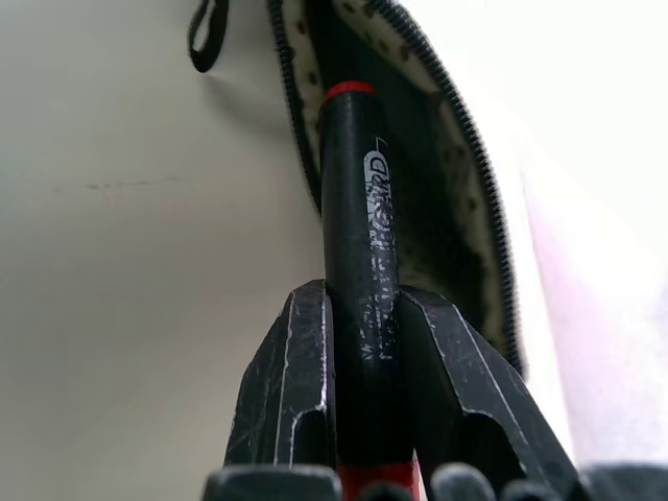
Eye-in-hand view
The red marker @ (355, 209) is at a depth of 9.8 centimeters.
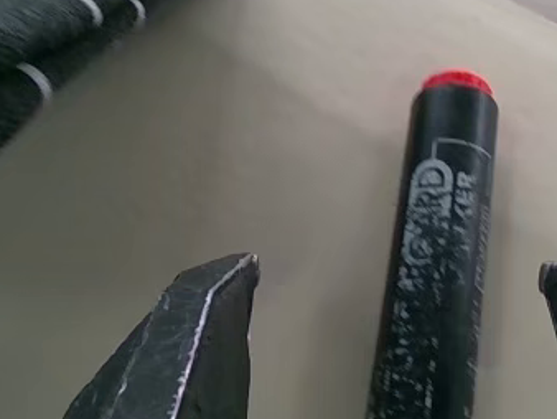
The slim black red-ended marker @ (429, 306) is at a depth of 11.6 centimeters.
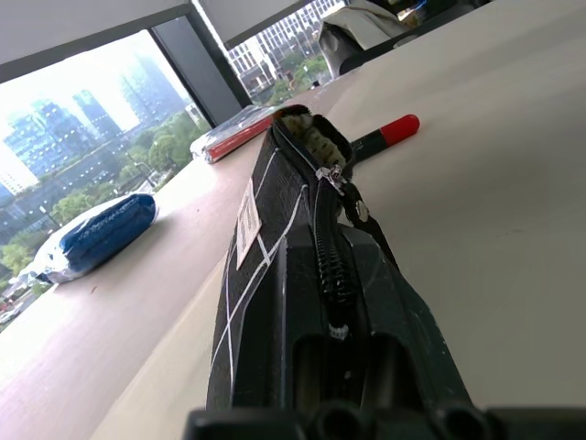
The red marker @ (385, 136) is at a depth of 30.4 centimeters.
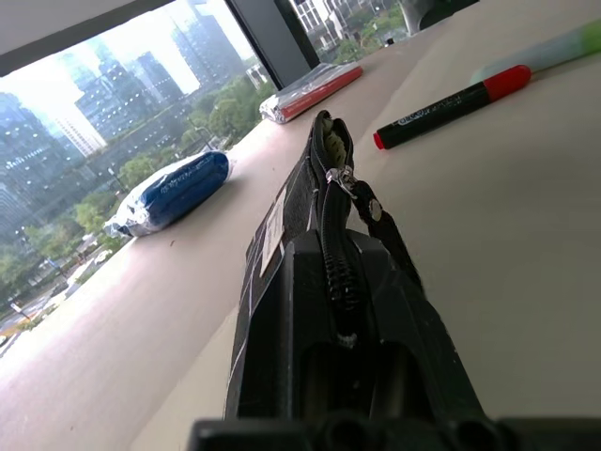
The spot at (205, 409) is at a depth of 18.9 centimeters.
